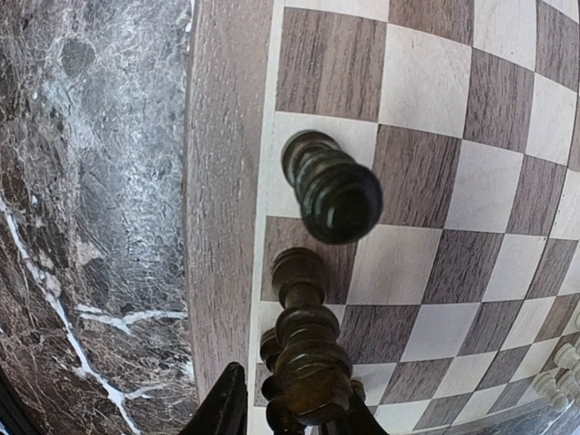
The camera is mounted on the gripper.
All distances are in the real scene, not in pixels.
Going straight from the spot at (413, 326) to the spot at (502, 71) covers 99 mm.
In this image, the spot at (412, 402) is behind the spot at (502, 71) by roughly 50 mm.
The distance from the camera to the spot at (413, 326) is 109 mm.
